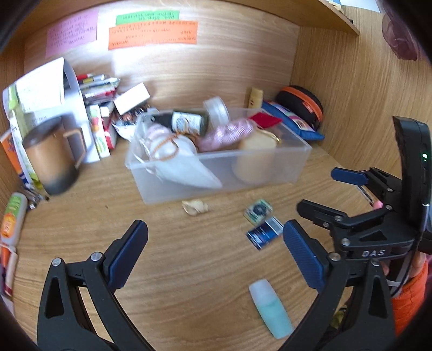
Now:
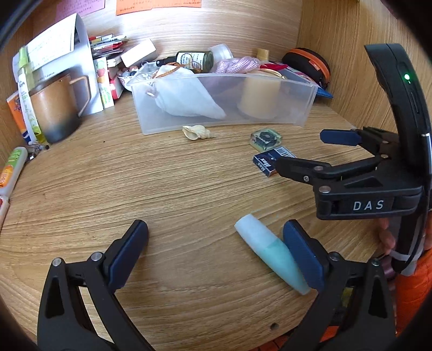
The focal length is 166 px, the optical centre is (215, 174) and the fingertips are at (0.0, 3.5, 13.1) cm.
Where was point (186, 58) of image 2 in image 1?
[182, 122]
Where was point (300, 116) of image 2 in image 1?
[292, 174]
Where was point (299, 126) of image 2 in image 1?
[291, 184]
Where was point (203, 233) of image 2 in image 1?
[209, 303]
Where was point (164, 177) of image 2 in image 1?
[171, 255]
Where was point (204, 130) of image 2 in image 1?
[202, 205]
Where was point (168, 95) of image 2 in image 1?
[166, 172]
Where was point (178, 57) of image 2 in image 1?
[173, 118]
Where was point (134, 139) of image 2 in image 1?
[136, 208]
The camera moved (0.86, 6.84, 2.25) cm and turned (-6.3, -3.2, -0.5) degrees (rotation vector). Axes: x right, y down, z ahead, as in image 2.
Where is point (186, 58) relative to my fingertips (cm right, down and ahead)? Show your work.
Same point in image 1: (182, 122)
Lens distortion: too large to triangulate
Depth ≈ 19.8 cm
Right of the camera ≈ -4.3 cm
Down from the camera ≈ -16.9 cm
Offset = (right, down, depth) - fingertips = (-4.3, -16.9, 19.8) - (0.0, 3.5, 13.1) = (-4.3, -20.4, 6.7) cm
Would closing now pinch that exact spot? no
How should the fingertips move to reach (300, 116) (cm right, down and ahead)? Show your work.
Same point in image 1: (292, 174)
Lens distortion: too large to triangulate
Depth ≈ 23.3 cm
Right of the camera ≈ 13.8 cm
Down from the camera ≈ -9.5 cm
Offset = (right, down, depth) - fingertips = (13.8, -9.5, 23.3) - (0.0, 3.5, 13.1) = (13.8, -13.0, 10.2) cm
Would closing now pinch that exact spot? no
